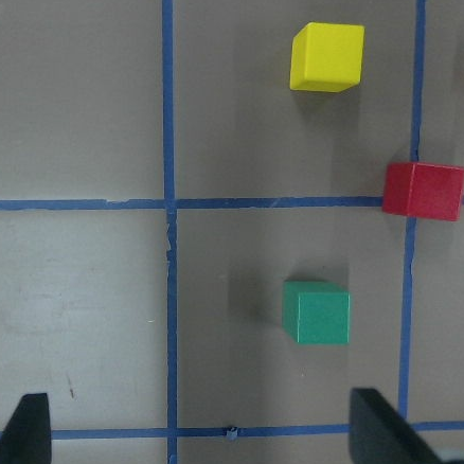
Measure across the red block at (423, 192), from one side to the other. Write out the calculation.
Real span ~ 4.7 cm
Opposite edges: (421, 216), (427, 163)
Apparent span = sqrt((427 - 421)**2 + (216 - 163)**2) = 53 px
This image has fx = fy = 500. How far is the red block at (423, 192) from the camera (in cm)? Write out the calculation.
Distance from the camera = focal length * real span / apparent span = 500 * 4.7 / 53 = 44.3 cm
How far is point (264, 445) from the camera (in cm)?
52.0
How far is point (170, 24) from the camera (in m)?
0.457
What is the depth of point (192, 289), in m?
0.495
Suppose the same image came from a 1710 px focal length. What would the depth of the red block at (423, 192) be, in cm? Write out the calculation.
Distance from the camera = focal length * real span / apparent span = 1710 * 4.7 / 53 = 151.6 cm
